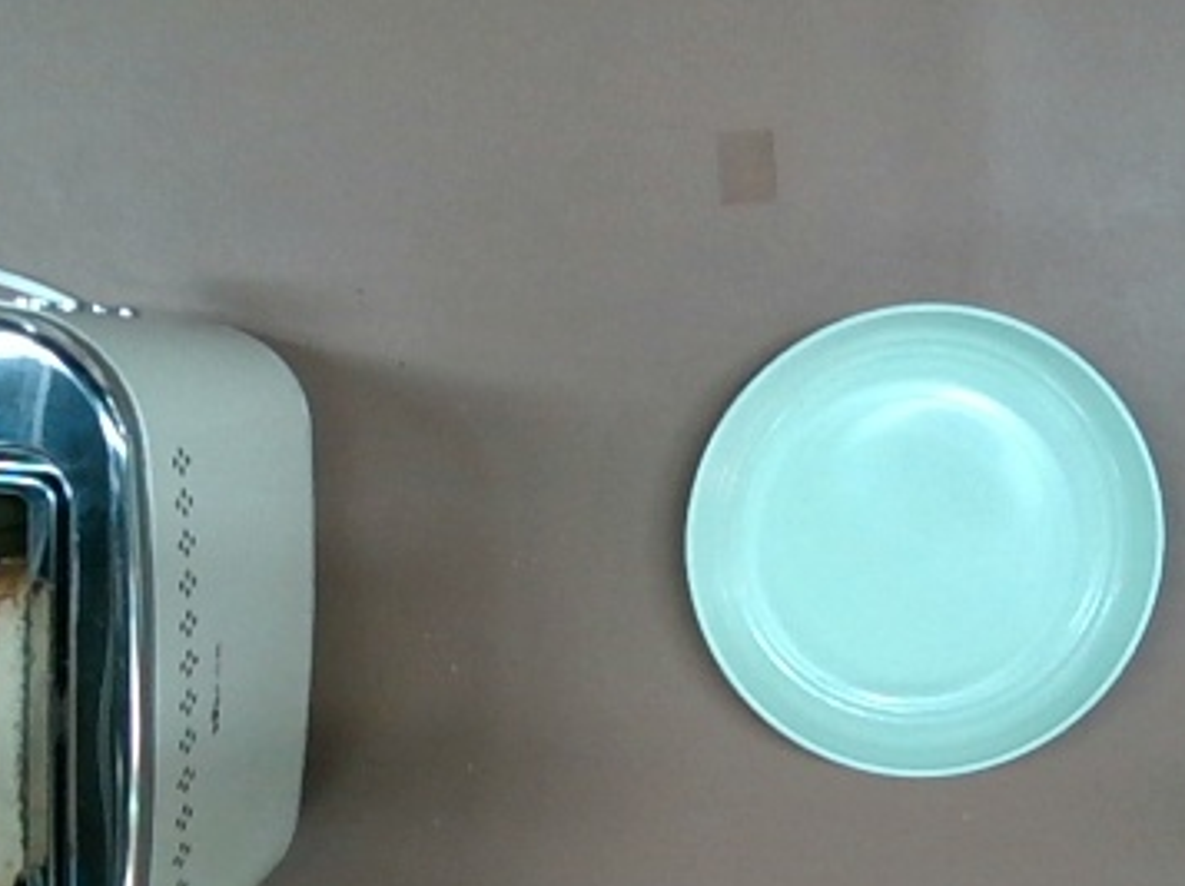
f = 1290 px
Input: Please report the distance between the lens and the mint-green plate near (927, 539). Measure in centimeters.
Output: 55.0cm
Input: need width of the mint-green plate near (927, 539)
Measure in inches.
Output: 8.0in
